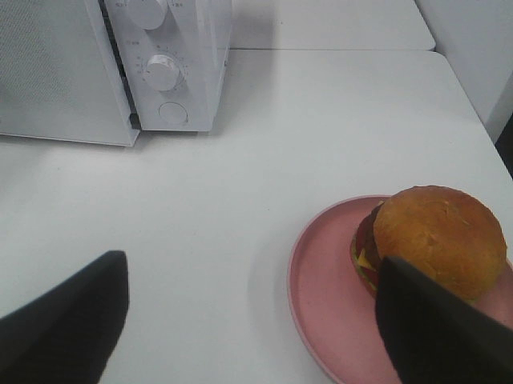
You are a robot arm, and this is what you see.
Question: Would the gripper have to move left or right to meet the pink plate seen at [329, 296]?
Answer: right

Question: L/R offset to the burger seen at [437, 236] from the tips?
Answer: right 13.6 cm

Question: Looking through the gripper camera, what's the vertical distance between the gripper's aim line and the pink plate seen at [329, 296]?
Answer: down 15.6 cm

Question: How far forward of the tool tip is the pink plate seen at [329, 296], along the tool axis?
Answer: about 19.5 cm

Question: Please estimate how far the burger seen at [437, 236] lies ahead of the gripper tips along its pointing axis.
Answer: about 15.8 cm

